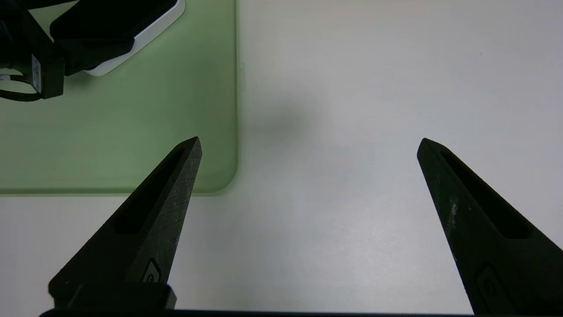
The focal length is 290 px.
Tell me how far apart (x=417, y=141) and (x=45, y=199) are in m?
0.407

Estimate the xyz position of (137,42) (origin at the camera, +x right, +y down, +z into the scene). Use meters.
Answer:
(-0.151, -0.121, 0.293)

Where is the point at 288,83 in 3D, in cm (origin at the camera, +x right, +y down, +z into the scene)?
(0.5, -8.1, 30.3)

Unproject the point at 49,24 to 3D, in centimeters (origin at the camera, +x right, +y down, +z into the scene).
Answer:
(-26.1, -15.0, 31.4)

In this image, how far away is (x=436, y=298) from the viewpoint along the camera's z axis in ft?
0.949

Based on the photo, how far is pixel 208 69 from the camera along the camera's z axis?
1.004 feet

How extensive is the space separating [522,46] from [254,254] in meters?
0.351

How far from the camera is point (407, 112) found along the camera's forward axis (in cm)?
29.5

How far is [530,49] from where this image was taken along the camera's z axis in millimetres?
290

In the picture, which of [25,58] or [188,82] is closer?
[25,58]

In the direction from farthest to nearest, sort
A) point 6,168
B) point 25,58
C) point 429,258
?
point 6,168
point 429,258
point 25,58

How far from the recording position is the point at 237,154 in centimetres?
30.2

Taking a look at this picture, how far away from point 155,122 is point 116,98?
52 mm

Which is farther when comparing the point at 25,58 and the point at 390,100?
the point at 390,100

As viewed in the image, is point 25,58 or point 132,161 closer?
point 25,58

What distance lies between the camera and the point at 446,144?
293 millimetres

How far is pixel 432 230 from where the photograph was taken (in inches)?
11.46

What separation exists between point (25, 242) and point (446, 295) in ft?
1.495

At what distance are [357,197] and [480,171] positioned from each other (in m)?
0.129

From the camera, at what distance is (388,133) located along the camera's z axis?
296 mm

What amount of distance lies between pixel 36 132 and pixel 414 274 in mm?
435

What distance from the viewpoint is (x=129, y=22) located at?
27.9 centimetres

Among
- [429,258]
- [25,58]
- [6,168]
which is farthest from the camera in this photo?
[6,168]
